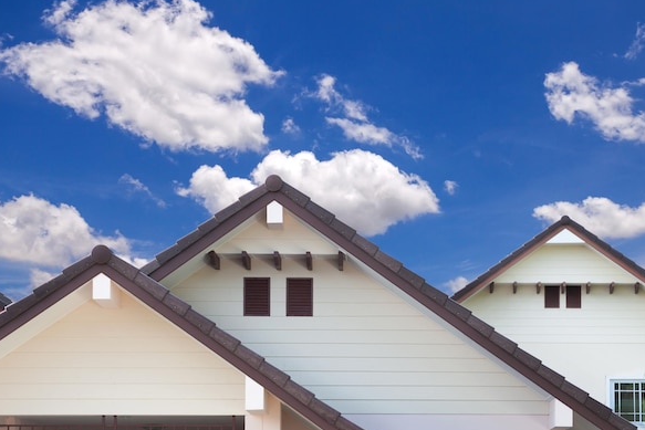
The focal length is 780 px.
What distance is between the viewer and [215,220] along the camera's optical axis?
12.4 metres

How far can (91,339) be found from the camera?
1023cm

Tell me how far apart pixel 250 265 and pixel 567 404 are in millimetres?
5511

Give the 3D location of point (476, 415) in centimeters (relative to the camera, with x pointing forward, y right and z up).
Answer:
(1262, 249, -324)

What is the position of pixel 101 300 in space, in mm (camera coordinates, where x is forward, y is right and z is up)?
(9713, -2757, -1062)

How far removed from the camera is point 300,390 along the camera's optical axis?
9.49 meters

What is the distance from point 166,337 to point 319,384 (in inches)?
144

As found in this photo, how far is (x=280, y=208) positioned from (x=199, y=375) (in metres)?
3.35

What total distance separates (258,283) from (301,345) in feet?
4.22

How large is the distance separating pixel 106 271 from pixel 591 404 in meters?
6.95

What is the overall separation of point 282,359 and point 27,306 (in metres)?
4.90

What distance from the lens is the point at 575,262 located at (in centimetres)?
2119

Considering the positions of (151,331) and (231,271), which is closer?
(151,331)

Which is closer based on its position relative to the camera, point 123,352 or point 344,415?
point 123,352

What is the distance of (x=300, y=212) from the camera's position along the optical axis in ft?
40.2

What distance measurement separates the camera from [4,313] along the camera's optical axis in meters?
9.41

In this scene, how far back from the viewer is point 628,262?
67.6 feet

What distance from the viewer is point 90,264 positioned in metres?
9.46

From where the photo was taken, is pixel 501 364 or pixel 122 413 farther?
pixel 501 364

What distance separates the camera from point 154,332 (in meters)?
10.2

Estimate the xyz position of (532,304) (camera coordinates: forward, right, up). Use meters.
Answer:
(21.46, 5.79, -2.47)
